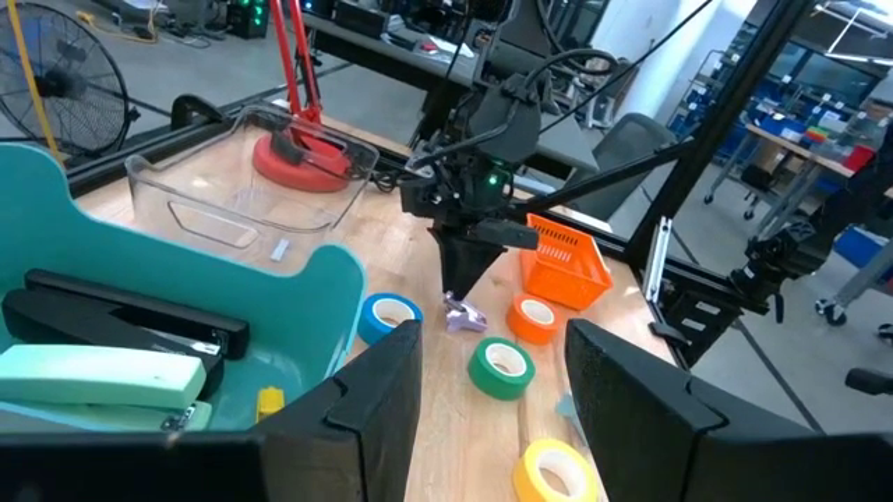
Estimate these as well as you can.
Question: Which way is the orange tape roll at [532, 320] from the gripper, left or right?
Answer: right

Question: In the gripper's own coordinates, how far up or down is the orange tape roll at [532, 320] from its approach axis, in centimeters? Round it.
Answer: down by 19

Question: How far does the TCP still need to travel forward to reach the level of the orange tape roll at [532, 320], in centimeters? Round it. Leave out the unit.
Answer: 37

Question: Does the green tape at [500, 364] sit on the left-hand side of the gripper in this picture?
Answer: No

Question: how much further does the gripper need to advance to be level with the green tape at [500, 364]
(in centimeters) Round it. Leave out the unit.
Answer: 28

